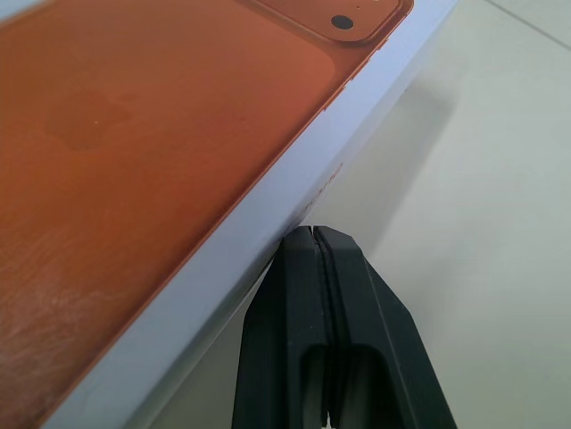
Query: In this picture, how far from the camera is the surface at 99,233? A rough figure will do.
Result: Approximately 8cm
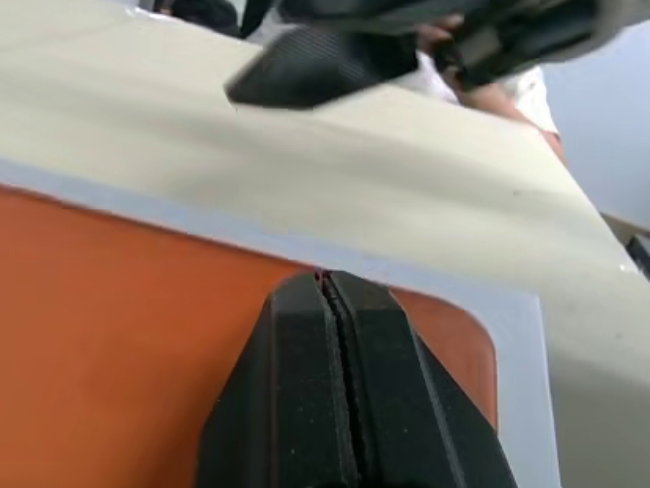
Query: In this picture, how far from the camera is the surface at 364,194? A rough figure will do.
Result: Approximately 33cm
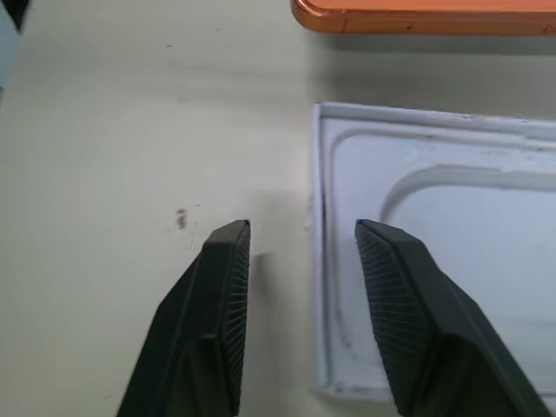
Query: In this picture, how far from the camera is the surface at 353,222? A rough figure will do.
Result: Approximately 12cm
